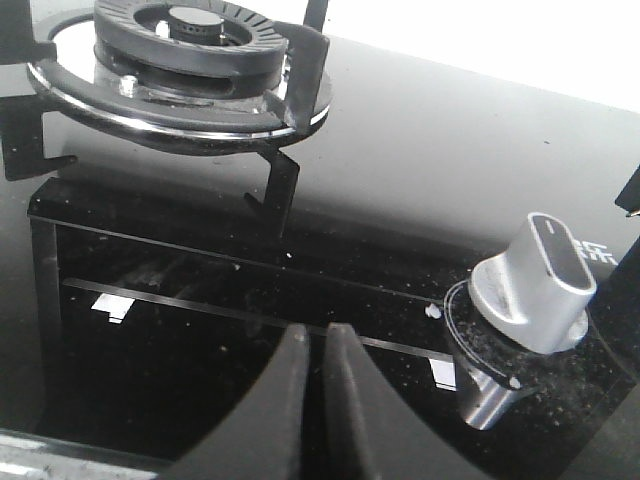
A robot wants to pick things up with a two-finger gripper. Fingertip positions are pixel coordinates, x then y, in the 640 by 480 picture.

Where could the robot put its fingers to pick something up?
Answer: [[441, 265], [608, 365]]

